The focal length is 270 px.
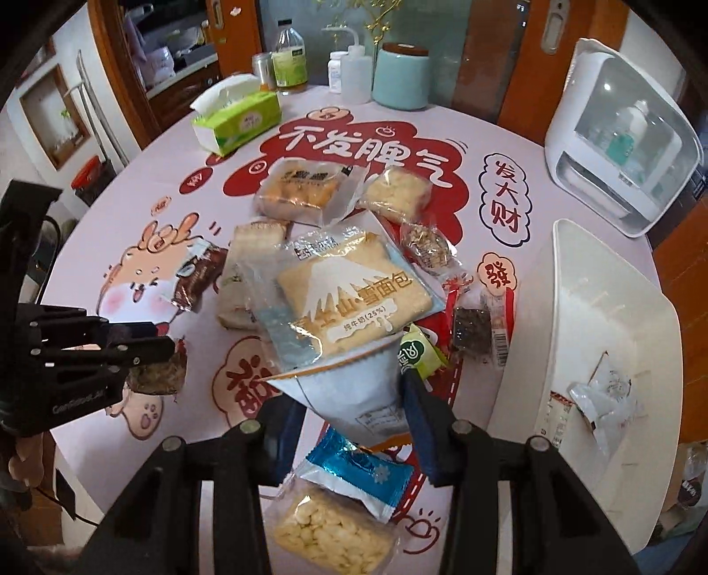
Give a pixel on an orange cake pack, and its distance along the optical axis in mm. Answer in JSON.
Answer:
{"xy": [301, 190], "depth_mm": 256}

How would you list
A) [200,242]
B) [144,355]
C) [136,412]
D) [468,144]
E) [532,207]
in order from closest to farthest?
1. [144,355]
2. [136,412]
3. [200,242]
4. [532,207]
5. [468,144]

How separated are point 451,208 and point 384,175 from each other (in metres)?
0.090

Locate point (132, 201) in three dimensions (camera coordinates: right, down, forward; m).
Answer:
(-0.389, -0.181, 0.329)

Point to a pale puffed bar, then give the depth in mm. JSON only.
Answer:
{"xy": [398, 195], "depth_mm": 267}

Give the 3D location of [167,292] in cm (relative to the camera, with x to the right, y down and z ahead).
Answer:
(-21.0, -1.4, 25.2)

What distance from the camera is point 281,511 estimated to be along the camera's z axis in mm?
167

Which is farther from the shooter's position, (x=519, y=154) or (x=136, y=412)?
(x=519, y=154)

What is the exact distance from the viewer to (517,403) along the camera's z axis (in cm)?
15.9

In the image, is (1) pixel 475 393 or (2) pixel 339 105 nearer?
(1) pixel 475 393

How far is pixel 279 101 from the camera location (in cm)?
45.0

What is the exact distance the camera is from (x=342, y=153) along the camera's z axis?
1.140 ft

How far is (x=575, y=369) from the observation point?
212mm

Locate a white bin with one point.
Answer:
(611, 327)

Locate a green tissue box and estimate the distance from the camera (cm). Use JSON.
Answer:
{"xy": [239, 120], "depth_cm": 32.6}

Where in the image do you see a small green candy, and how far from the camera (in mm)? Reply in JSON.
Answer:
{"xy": [418, 354], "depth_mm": 208}

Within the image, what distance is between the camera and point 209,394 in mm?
209

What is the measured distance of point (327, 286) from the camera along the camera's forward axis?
0.219m

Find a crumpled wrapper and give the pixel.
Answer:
(606, 398)

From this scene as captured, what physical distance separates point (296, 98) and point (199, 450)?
2.079 feet

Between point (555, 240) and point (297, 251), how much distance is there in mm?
225

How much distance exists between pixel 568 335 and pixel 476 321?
132 millimetres

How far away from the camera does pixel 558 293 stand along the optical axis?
0.509ft
